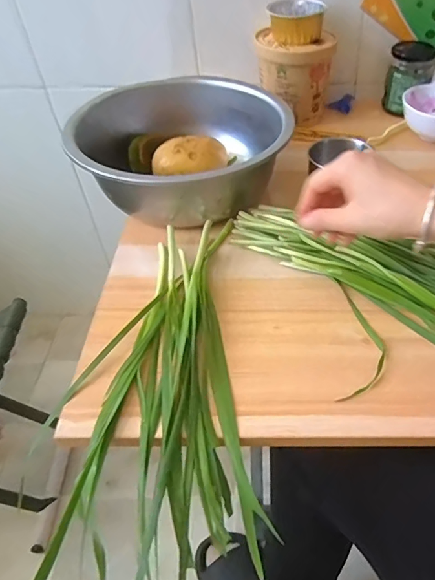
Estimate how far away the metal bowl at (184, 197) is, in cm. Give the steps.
Endpoints: (61, 137), (291, 137)
Real size ≈ 28.1 cm
Apparent size = 291 - 61 = 230 px
Focal length ≈ 450 px
Depth = focal length × real size / apparent size = 450 × 28.1 / 230 = 55.0 cm
